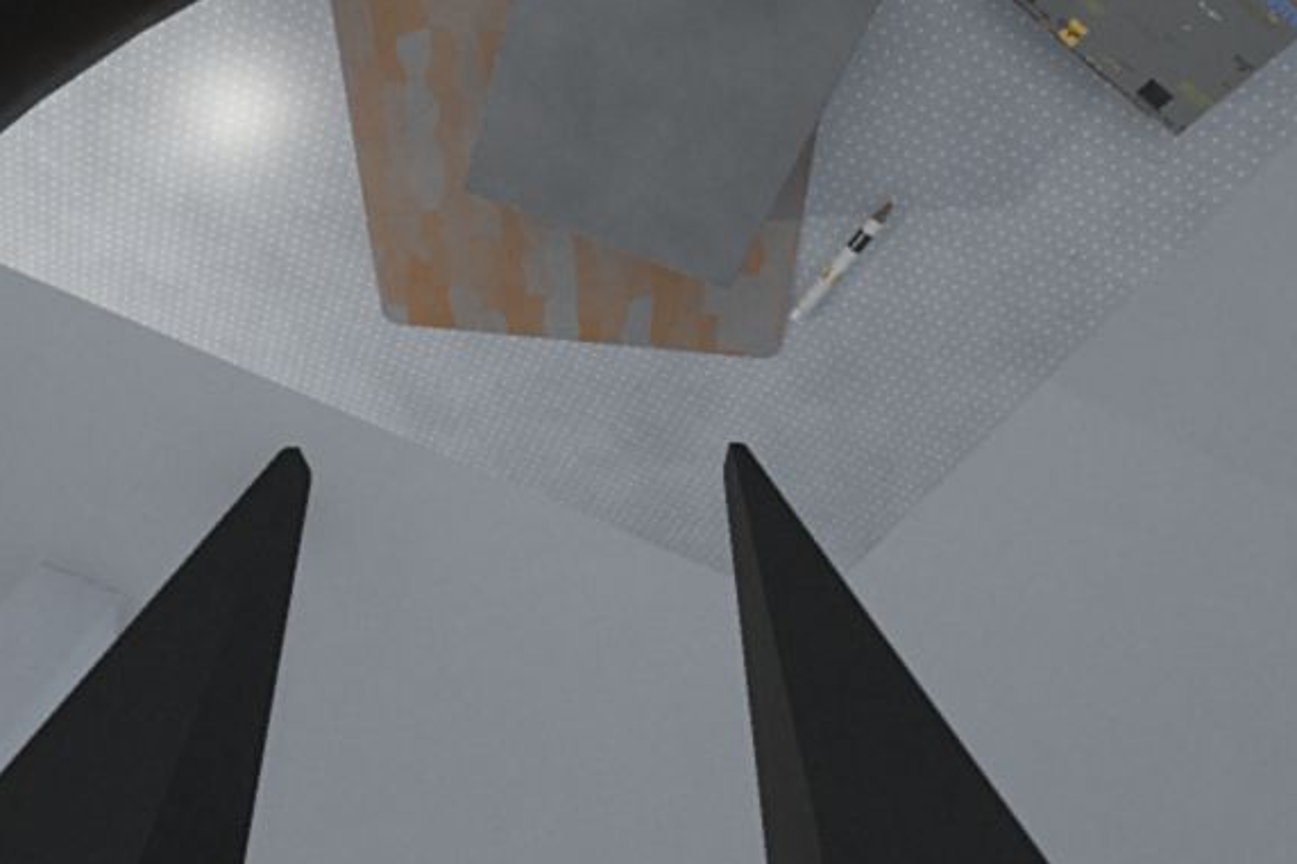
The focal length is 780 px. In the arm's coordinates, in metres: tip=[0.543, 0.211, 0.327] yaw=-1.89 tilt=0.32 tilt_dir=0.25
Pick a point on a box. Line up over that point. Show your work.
Box: at (674, 32)
Spot straight below the gripper: (661, 36)
Error right in the picture ≈ 0.006 m
Error up in the picture ≈ 0.002 m
Picture right, in the arm's axes = (cos(yaw), sin(yaw)) = (cos(-1.89), sin(-1.89)) = (-0.314, -0.949)
Picture up, in the arm's axes = (-sin(yaw), cos(yaw)) = (0.949, -0.314)
Move = error right * picture right + error up * picture up = 0.006 * (-0.314, -0.949) + 0.002 * (0.949, -0.314) = (0.000, -0.006) m
Target = tip + move = (0.543, 0.211) + (0.000, -0.006) = (0.543, 0.205) m
Distance to move = sqrt(0.000^2 + (-0.006)^2) = 0.006 m
Lined up before moving (within 0.02 m)? 0.006 < 0.02, so yes
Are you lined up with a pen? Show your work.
Pen: at (842, 261)
Spot straight below the gripper: (661, 36)
Error right in the picture ≈ 0.118 m
Error up in the picture ≈ -0.153 m
Picture right, in the arm's axes = (cos(yaw), sin(yaw)) = (cos(-1.89), sin(-1.89)) = (-0.314, -0.949)
Picture up, in the arm's axes = (-sin(yaw), cos(yaw)) = (0.949, -0.314)
Move = error right * picture right + error up * picture up = 0.118 * (-0.314, -0.949) + (-0.153) * (0.949, -0.314) = (-0.182, -0.064) m
Target = tip + move = (0.543, 0.211) + (-0.182, -0.064) = (0.361, 0.147) m
Distance to move = sqrt((-0.182)^2 + (-0.064)^2) = 0.193 m
Lined up (within 0.02 m)? 0.193 >= 0.02, so no
